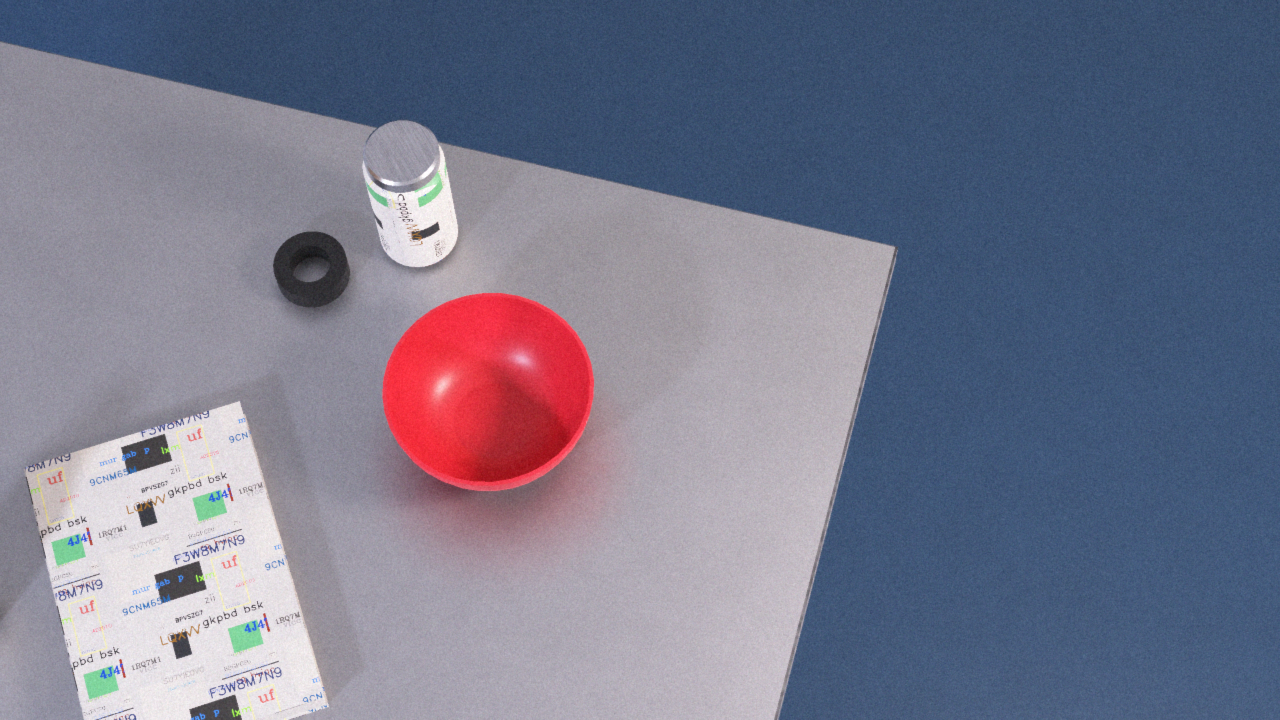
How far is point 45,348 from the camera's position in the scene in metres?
1.841

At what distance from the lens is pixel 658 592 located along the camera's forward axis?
1.745 m

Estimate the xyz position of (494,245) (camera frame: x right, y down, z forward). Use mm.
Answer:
(-116, -91, 1871)

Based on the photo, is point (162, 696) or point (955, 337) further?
point (955, 337)

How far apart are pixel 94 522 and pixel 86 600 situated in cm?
6.1

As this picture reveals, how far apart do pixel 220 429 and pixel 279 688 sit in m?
0.211

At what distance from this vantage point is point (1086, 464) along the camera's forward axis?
2736mm

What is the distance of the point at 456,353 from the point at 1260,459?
126.9 cm

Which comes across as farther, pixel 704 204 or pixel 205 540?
pixel 704 204

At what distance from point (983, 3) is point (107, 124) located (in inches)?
55.69

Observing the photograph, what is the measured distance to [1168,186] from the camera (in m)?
2.889

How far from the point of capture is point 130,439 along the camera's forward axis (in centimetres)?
178.0

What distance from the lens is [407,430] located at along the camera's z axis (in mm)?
1768

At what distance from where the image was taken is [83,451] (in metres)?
1.776

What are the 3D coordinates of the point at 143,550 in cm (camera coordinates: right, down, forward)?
(-36.7, 14.1, 174.2)

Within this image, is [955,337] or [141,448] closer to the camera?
[141,448]

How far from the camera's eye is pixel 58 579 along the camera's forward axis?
1.733 metres
